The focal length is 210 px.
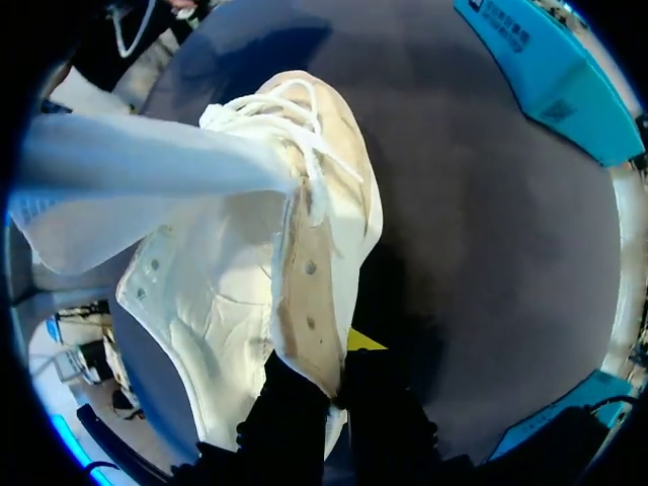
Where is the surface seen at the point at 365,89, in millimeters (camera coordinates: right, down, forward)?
(26, -157, 166)

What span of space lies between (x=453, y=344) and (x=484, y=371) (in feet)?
0.184

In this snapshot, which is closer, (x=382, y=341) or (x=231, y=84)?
(x=382, y=341)

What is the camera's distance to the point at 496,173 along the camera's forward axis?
0.151 meters

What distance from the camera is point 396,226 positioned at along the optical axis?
0.523 feet

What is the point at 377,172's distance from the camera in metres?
0.162

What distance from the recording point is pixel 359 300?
0.159 meters

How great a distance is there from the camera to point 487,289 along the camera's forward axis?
5.88 inches

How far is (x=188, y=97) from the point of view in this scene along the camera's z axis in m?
0.193

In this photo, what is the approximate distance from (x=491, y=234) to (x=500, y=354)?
11.9 centimetres

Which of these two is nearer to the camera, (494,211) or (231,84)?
(494,211)

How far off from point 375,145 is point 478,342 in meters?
0.197

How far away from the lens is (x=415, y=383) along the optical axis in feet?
0.500

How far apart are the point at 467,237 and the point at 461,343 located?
0.092m

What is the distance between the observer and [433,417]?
0.483 feet

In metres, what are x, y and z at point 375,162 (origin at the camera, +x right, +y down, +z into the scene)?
(0.030, -0.071, 0.163)

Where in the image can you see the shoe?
(243, 284)

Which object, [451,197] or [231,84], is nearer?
[451,197]
